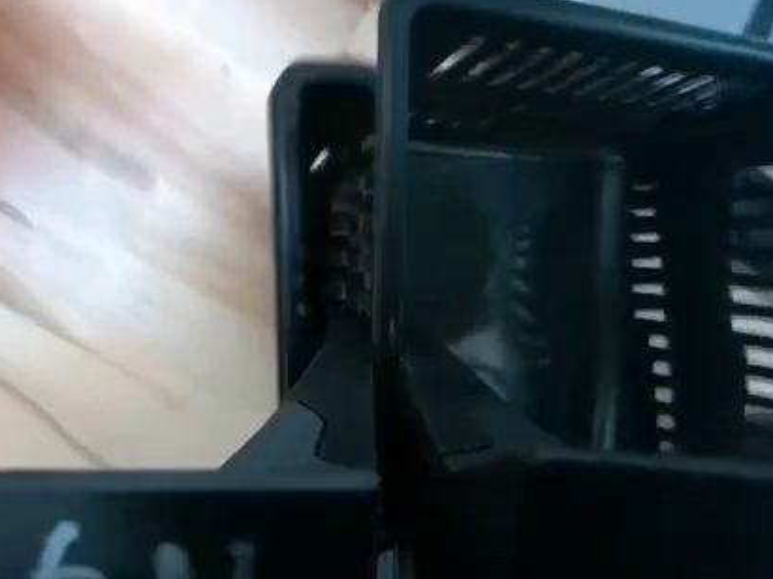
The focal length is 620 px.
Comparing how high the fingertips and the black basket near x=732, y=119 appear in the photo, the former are lower.
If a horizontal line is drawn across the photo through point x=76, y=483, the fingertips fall above it.
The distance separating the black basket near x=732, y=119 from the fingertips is 4 inches.
